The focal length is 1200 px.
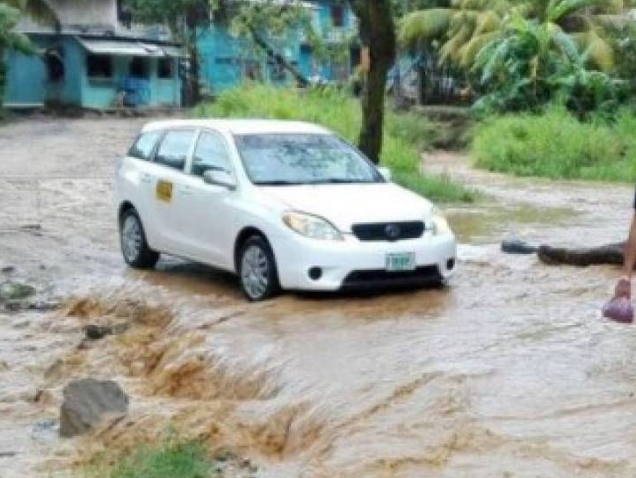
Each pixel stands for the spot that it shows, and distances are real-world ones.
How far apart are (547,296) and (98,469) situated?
5355mm

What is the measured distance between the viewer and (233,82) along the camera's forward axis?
5140 centimetres

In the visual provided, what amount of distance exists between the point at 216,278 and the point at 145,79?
36954 millimetres

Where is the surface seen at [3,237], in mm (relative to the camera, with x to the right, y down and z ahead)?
(-4291, -13, 16694)

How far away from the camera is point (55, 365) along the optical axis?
1071 cm

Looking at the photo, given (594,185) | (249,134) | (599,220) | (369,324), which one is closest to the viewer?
(369,324)

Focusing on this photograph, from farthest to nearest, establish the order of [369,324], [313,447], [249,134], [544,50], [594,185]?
[544,50] > [594,185] > [249,134] > [369,324] > [313,447]

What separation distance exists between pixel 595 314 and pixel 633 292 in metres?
1.02

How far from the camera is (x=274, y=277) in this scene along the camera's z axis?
35.2ft

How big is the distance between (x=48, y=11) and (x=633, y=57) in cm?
2204

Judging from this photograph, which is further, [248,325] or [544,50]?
[544,50]

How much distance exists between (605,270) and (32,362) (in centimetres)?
569

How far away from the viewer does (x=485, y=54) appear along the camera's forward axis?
34.5m

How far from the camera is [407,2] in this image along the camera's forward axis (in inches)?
1768

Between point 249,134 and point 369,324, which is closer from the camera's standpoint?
point 369,324

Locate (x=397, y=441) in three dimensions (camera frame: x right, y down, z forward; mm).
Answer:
(480, 1225, 7219)

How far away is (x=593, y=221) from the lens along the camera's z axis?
1772 cm

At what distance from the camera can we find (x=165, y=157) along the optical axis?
12.7 meters

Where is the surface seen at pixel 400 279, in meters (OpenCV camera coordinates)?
(0.74, 0.37, 10.76)

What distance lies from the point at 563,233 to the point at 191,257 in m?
6.21

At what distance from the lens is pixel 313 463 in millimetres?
7187

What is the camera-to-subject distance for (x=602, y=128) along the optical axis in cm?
2815

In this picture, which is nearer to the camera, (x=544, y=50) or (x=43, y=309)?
(x=43, y=309)
